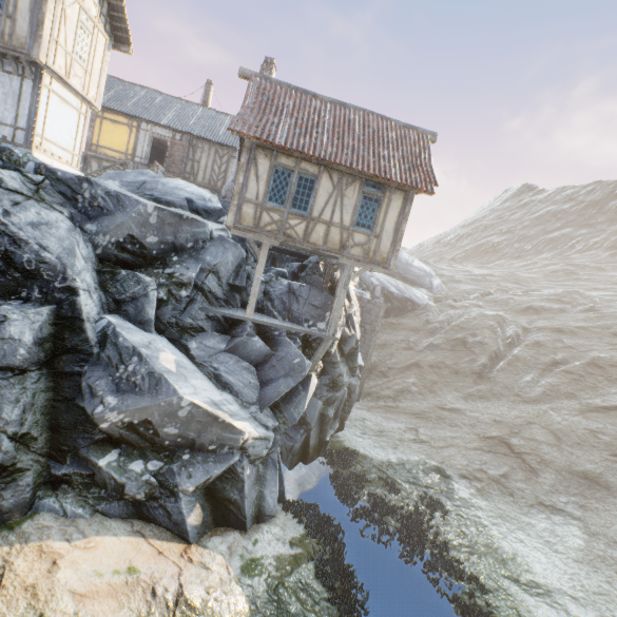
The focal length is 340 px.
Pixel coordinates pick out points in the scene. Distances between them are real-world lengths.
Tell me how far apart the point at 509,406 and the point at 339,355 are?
1522 centimetres

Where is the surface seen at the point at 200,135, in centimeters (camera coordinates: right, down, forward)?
(-699, -1120, 2150)

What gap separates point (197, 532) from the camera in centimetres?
945

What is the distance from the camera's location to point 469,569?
12.1 m

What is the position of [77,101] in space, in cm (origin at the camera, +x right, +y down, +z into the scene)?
(-985, -881, 1396)

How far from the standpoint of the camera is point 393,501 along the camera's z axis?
15.1 meters

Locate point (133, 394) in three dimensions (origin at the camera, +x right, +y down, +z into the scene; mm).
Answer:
(-4510, 2215, 8542)

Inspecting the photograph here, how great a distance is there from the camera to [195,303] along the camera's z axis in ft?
39.1

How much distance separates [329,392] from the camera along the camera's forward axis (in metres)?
17.3

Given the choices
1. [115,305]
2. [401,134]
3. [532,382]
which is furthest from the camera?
[532,382]

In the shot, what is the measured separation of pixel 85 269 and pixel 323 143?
8.62 meters

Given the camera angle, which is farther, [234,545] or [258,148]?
[258,148]

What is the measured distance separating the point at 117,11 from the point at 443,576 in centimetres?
2568

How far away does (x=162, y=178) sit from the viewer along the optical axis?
1349 centimetres

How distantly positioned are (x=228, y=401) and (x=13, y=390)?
5569mm

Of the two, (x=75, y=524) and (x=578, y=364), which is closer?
(x=75, y=524)

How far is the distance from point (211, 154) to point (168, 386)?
18505mm

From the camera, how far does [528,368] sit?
28.0 m

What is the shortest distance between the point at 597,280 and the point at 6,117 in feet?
236

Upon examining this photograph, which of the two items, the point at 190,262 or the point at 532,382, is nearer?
the point at 190,262

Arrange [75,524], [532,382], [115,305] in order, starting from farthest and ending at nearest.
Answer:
[532,382]
[115,305]
[75,524]

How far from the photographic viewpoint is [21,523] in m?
7.07

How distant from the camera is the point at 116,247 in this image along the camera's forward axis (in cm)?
993
